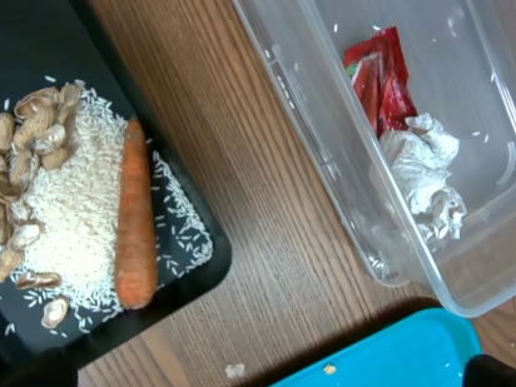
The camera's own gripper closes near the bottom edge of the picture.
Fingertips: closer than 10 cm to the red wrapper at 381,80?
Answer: No
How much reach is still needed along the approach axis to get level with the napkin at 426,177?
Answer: 18 cm
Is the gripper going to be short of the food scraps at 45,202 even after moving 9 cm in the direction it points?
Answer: Yes
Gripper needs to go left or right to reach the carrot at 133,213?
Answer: Left
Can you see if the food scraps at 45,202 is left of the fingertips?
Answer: Yes
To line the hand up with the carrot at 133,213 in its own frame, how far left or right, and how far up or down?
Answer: 9 cm to the left, 4 cm down
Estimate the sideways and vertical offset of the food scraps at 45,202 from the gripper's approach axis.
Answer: 15 cm to the left, 3 cm down
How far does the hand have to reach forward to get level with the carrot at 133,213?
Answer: 17 cm
